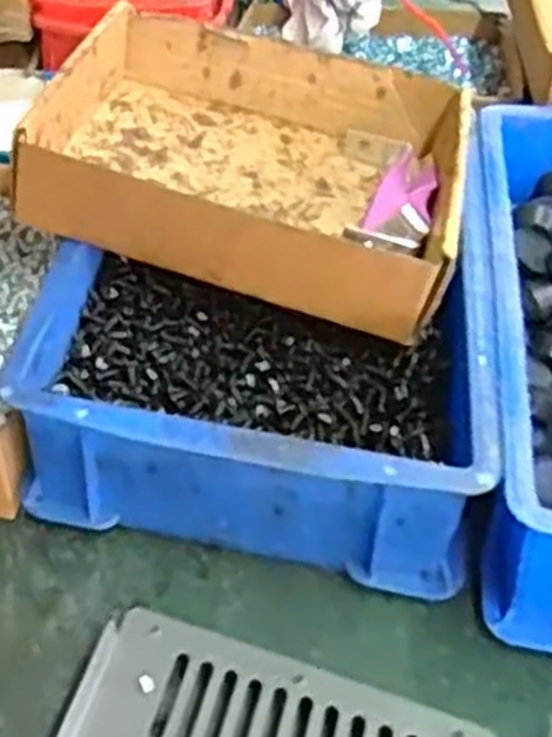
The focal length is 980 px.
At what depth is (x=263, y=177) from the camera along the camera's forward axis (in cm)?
55.9

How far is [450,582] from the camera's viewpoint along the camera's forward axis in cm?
45.4

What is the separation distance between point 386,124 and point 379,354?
173mm

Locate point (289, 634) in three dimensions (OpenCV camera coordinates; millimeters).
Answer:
(3, 108, 445)

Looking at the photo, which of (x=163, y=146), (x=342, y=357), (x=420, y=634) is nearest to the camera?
(x=420, y=634)

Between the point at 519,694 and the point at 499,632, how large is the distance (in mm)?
23

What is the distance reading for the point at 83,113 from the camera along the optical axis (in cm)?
53.9

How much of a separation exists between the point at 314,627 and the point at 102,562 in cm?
9.7

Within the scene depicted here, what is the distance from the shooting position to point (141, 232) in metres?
0.469

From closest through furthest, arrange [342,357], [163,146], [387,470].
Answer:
[387,470] < [342,357] < [163,146]

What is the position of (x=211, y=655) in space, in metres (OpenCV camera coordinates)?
(-0.028, 0.111, 0.421)

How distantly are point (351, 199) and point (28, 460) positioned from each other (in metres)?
0.233

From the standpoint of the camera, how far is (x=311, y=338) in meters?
0.508

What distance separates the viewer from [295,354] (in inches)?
19.84

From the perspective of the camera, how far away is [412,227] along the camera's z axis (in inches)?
19.72

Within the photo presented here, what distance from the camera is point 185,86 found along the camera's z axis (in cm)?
61.2

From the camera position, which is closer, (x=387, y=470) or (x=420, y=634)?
(x=387, y=470)

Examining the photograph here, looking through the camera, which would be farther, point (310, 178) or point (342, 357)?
point (310, 178)

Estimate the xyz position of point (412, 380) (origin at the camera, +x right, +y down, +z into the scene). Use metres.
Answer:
(0.063, 0.003, 0.491)

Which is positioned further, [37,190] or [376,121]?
[376,121]

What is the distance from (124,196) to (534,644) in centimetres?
25.3

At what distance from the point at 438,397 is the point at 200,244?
130mm

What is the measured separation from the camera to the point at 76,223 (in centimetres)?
47.3
